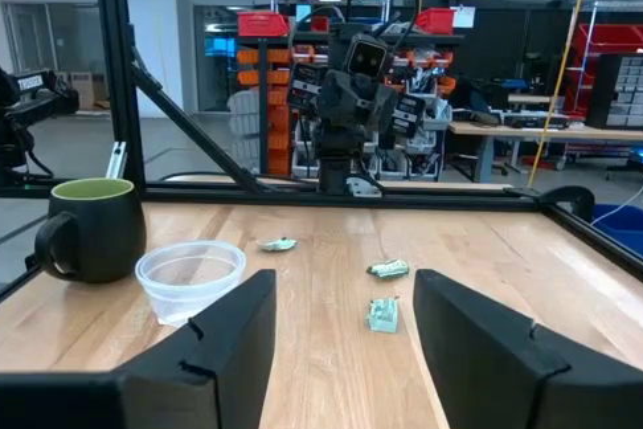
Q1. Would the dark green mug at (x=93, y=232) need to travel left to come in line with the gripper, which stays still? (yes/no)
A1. No.

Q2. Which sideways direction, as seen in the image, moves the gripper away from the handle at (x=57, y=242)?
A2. right

